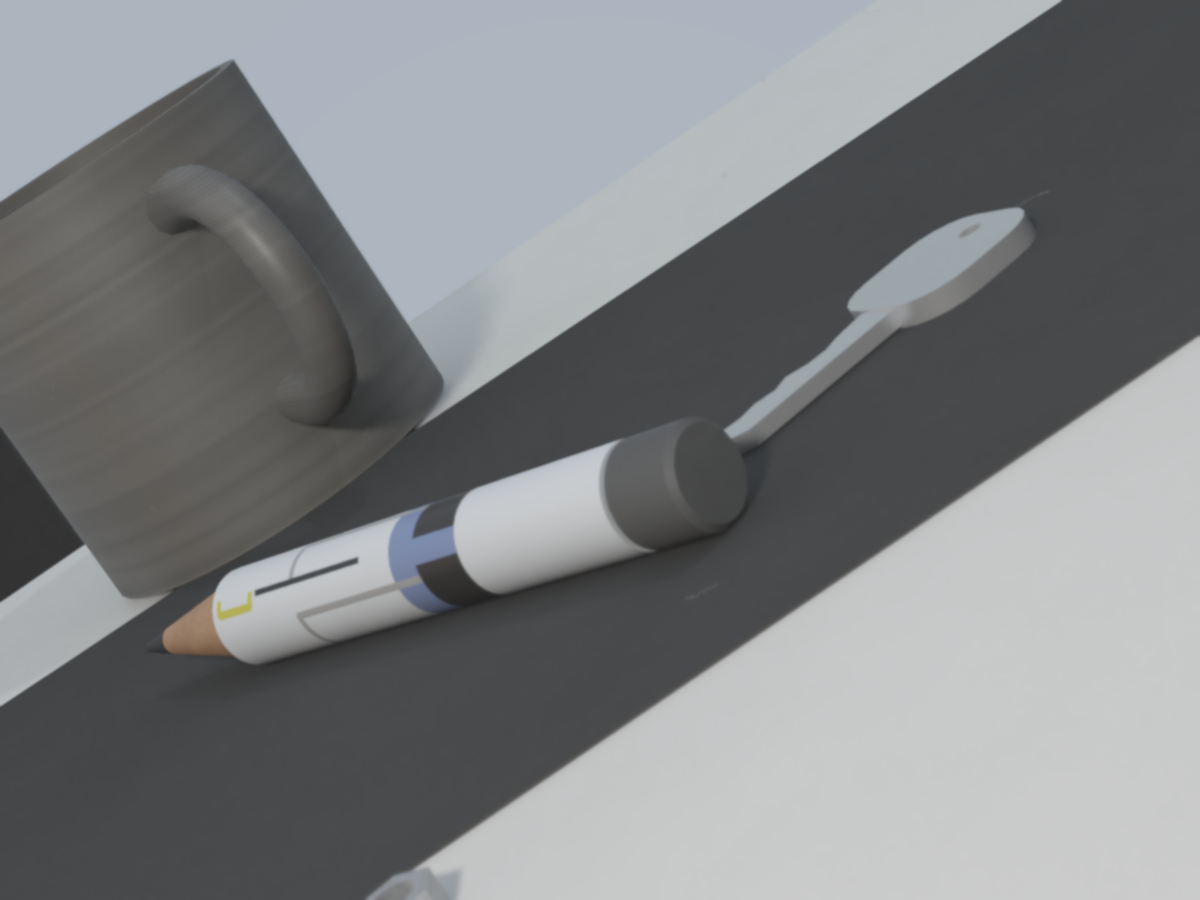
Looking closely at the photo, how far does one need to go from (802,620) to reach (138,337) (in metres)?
0.214

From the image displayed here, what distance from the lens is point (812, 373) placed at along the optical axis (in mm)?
362

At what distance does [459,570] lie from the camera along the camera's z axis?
35.7cm

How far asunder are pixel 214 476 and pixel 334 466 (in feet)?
0.076

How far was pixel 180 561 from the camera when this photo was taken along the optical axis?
0.487 meters

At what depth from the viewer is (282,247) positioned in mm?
442

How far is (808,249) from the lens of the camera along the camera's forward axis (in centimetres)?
44.2

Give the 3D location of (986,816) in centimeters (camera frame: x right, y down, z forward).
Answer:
(3.5, 3.3, 22.6)

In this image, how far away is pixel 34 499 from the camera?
2.111 metres

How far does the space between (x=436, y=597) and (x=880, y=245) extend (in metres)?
0.105

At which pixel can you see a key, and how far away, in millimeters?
[897,305], 367 millimeters

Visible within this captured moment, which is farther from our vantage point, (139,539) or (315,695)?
(139,539)

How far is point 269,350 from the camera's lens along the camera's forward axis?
0.478 metres

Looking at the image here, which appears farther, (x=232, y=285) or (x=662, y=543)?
(x=232, y=285)

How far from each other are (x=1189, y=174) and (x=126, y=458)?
0.219 metres

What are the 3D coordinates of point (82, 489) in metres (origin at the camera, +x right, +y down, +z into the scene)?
(-0.102, 0.008, 0.489)

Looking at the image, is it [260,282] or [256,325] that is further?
[256,325]

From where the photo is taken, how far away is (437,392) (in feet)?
1.670
